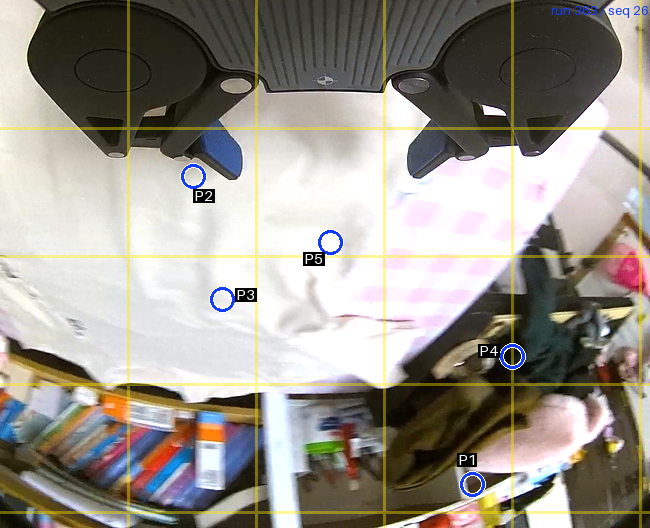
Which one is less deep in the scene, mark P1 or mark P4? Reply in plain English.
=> Of mark P1 and mark P4, the shallower in depth is mark P4.
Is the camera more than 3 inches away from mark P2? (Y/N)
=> Y
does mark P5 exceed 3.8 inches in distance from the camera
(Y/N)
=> Y
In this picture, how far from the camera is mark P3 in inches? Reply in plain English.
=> In this image, the depth of mark P3 is roughly 10.8 inches.
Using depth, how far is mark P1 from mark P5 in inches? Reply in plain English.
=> The Euclidean distance from mark P1 to mark P5 measures 27.9 inches.
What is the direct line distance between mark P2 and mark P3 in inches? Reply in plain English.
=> Going straight from mark P2 to mark P3 covers 5.3 inches.
